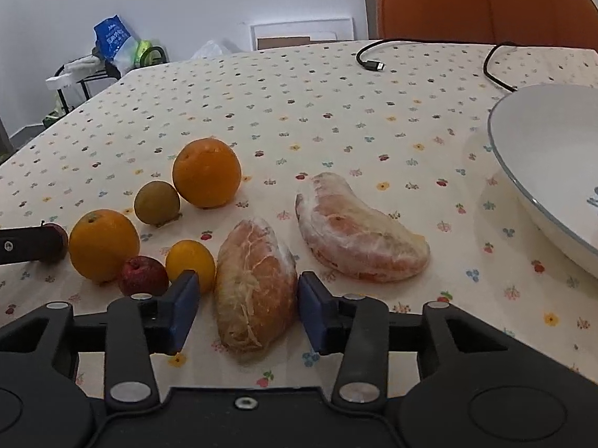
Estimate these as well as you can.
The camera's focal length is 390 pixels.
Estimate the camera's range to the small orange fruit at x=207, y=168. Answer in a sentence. The range from the camera to the small orange fruit at x=207, y=168 is 21.7 centimeters.
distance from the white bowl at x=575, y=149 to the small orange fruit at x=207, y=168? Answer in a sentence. Going straight from the white bowl at x=575, y=149 to the small orange fruit at x=207, y=168 covers 24.5 centimeters.
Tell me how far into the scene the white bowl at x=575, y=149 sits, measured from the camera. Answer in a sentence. The white bowl at x=575, y=149 has a depth from the camera of 19.2 centimeters.
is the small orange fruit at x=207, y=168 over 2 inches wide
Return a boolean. false
